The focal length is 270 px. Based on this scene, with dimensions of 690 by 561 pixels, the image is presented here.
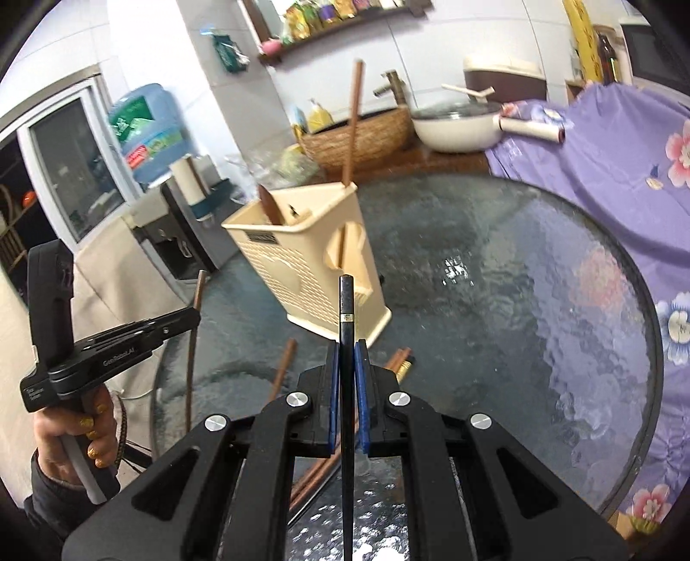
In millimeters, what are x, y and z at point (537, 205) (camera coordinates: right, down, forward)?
(333, -127, 357)

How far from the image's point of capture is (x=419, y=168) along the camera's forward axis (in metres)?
0.645

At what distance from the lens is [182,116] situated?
0.781 metres

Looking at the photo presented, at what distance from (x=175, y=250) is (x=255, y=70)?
34.18 inches

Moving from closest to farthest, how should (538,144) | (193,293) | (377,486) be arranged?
1. (377,486)
2. (538,144)
3. (193,293)

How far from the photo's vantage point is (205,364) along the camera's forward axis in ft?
1.118

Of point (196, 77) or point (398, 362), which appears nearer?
point (398, 362)

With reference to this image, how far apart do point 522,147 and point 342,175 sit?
0.539 m

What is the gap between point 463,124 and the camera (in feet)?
1.774

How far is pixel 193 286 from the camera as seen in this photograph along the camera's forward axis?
1027mm

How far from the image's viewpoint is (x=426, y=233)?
40.2cm

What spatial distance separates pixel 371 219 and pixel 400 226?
0.076 metres

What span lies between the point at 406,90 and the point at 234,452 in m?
1.168

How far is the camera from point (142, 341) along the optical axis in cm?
13.7

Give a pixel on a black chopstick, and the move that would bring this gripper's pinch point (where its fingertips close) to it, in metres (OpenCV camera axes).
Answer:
(346, 311), offset (-0.001, -0.022, -0.006)

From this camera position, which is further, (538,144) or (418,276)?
(538,144)

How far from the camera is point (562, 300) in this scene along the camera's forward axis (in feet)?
0.721

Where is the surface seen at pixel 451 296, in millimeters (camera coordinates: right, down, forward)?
(123, 20, 289)
